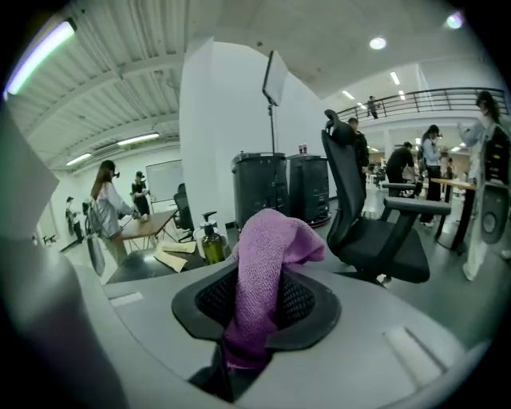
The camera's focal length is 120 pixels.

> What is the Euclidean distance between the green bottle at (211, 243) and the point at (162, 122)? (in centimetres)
approx 340 centimetres
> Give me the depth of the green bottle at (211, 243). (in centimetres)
Maybe 31 centimetres.
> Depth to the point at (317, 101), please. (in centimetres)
It's 218 centimetres away.
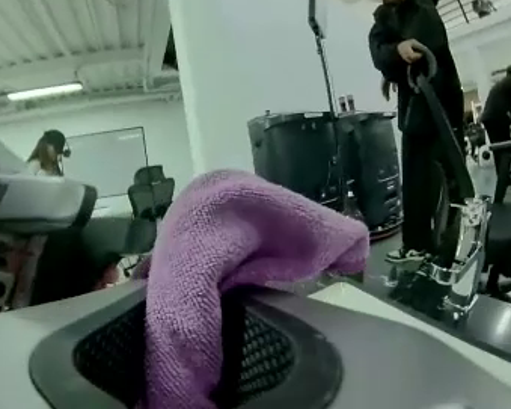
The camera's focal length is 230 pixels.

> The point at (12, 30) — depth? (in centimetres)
That's 104 centimetres.
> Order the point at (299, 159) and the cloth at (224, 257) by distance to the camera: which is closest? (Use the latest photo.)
Pretty sure it's the cloth at (224, 257).
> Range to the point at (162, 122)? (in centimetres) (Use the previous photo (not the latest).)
I'd say 211 centimetres.
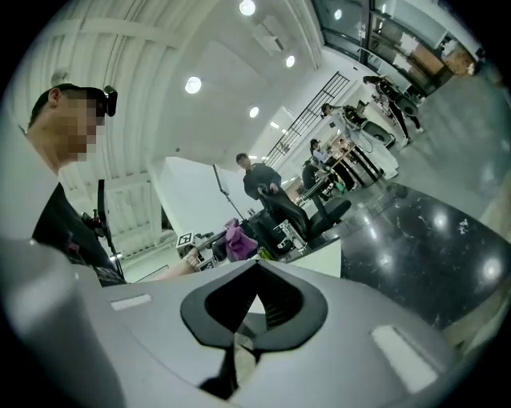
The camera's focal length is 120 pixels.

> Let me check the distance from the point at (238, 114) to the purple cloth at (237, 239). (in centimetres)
My estimate is 603 centimetres.
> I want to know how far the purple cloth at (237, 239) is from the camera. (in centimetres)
Roughly 43 centimetres.
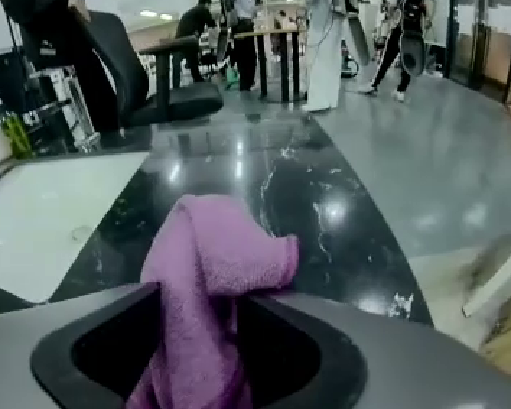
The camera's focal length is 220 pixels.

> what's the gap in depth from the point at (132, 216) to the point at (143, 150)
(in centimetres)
The gap is 13 centimetres.
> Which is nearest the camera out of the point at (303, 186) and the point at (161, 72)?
The point at (303, 186), by the look of it.
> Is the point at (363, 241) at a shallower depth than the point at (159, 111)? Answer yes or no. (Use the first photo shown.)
yes
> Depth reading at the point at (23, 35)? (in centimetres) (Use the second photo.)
Estimated at 119 centimetres.
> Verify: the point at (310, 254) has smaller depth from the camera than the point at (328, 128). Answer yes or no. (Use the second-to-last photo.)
yes
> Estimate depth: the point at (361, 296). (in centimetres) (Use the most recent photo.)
Somewhere near 15 centimetres.
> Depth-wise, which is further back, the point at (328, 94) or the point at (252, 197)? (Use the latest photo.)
The point at (328, 94) is more distant.
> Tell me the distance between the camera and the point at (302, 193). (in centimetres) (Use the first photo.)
153 centimetres or so.
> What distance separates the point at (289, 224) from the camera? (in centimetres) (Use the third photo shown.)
The depth is 60 centimetres.
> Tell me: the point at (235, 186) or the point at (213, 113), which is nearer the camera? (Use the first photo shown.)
The point at (213, 113) is the nearer one.
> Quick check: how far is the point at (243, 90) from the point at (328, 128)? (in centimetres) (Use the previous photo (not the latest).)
Just about 396 centimetres.
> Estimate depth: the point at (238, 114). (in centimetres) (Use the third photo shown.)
Looks like 469 centimetres.
